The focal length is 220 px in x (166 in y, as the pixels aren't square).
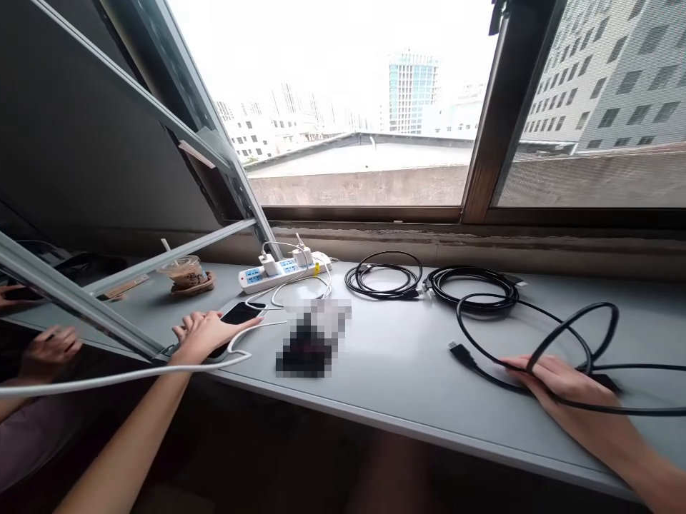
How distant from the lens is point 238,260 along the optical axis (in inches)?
29.66

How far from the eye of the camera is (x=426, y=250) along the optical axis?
0.563 m

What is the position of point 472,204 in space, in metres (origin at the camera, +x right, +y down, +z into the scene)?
(0.278, -0.149, 0.473)

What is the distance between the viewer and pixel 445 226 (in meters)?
0.524

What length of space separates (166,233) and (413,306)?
3.192ft

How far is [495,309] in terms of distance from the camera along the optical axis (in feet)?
1.260

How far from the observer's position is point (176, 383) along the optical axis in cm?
27.2

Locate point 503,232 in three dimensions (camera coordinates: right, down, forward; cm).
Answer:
(35.8, -7.3, 49.1)

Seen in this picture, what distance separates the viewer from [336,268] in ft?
1.904

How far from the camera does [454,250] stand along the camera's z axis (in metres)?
0.539

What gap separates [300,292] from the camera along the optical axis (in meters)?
0.500

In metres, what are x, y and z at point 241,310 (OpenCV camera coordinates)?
(-0.213, 0.149, 0.476)

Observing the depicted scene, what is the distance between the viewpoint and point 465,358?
311 mm

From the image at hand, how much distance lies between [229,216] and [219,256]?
18.4 centimetres
